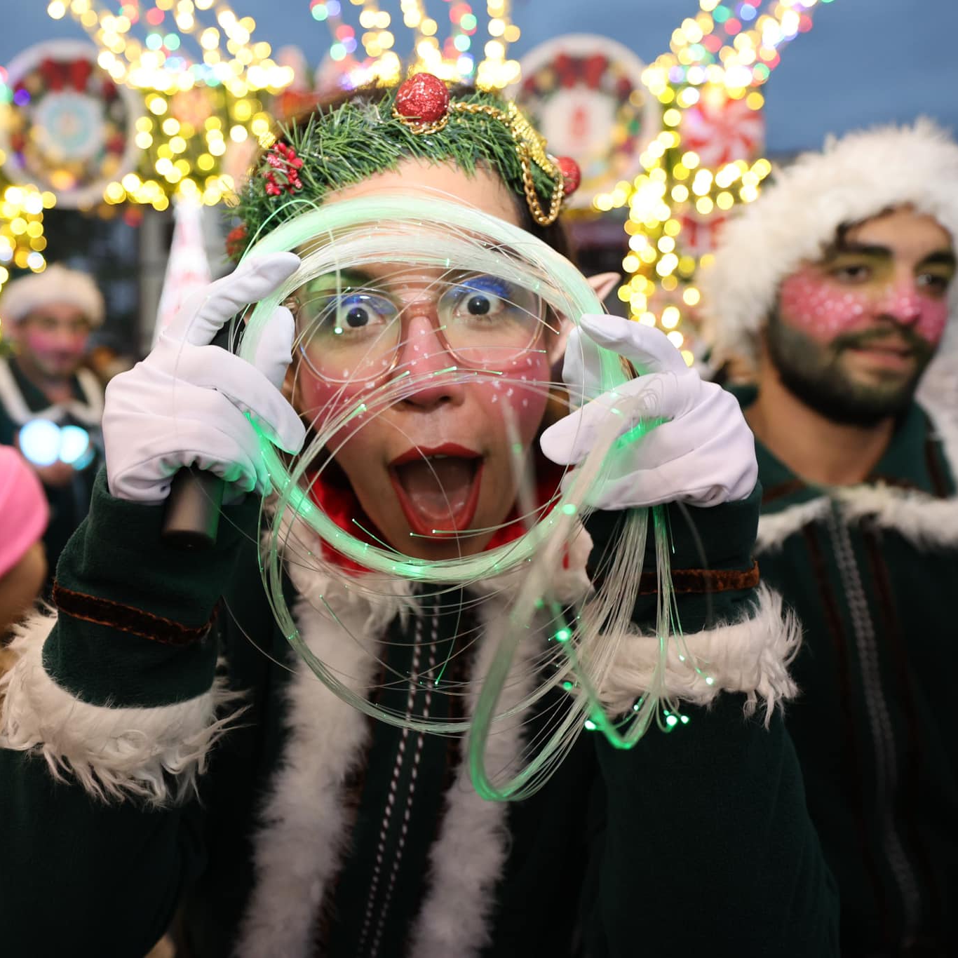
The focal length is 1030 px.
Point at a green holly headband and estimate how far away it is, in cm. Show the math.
Location: (397, 139)
Edge pixels: (254, 168), (573, 160)
Size in the image = √((573 - 254)² + (168 - 160)²) = 319 px
Actual size ≈ 19.8 cm
Distance = focal length · actual size / size in the image = 1030 · 19.8 / 319 = 63.9 cm
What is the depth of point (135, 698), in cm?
52.9
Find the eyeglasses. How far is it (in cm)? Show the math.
Location: (377, 313)
Edge pixels: (297, 327), (544, 316)
Size in the image = √((544 - 297)² + (327 - 316)²) = 247 px
Actual size ≈ 13.9 cm
Distance = focal length · actual size / size in the image = 1030 · 13.9 / 247 = 58.0 cm
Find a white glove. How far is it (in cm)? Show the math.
Location: (203, 394)
Edge pixels: (132, 497), (298, 261)
Size in the image = √((298 - 132)² + (497 - 261)²) = 289 px
Actual size ≈ 14.2 cm
Distance = focal length · actual size / size in the image = 1030 · 14.2 / 289 = 50.6 cm
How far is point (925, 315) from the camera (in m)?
0.956
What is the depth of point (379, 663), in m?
0.671
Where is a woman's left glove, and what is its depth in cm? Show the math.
Location: (673, 445)
Edge pixels: (567, 351), (742, 497)
Size in the image = √((742 - 567)² + (497 - 351)²) = 228 px
Actual size ≈ 11.3 cm
Distance = focal length · actual size / size in the image = 1030 · 11.3 / 228 = 51.0 cm
